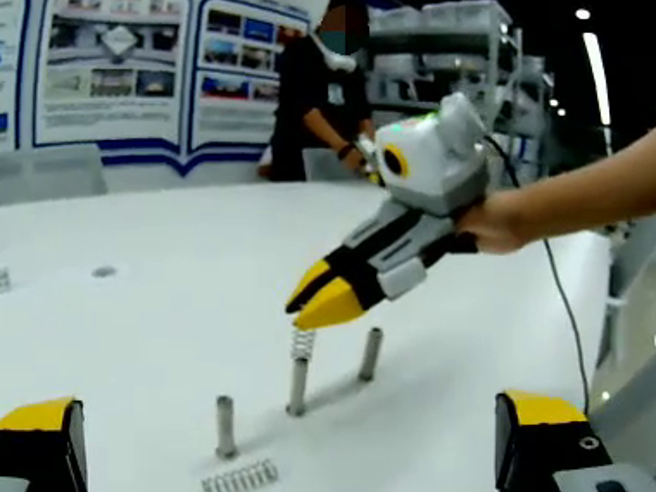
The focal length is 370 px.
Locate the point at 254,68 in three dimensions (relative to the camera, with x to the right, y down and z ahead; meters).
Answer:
(-0.500, -1.271, 2.361)

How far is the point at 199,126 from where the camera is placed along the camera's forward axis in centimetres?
223.4

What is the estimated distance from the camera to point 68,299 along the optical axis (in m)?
0.394

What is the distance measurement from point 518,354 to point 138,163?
7.348 ft

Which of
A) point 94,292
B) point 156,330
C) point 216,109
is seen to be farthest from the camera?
point 216,109

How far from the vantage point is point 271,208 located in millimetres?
996

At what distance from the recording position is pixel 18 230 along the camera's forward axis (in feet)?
1.901

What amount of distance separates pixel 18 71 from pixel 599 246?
9.300 ft

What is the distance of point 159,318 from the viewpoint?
1.325 feet

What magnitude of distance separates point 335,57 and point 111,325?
1535 millimetres

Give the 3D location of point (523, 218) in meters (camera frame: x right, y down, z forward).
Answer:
(0.158, -0.020, 0.263)

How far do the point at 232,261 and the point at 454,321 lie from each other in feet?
1.215

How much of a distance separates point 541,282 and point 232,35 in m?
2.380

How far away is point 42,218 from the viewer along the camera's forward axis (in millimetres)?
674

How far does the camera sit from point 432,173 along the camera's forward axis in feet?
0.799

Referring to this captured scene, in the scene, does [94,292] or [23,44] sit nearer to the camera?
[94,292]

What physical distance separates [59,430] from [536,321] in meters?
0.598

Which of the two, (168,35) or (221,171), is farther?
(221,171)

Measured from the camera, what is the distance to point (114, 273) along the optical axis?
49.1cm

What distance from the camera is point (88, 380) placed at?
0.275 metres

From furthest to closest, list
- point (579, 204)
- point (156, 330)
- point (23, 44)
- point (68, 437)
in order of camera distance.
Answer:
point (23, 44) → point (156, 330) → point (579, 204) → point (68, 437)

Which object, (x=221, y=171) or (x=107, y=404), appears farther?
(x=221, y=171)

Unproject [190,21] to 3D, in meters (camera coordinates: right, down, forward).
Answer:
(-0.849, -1.450, 1.918)
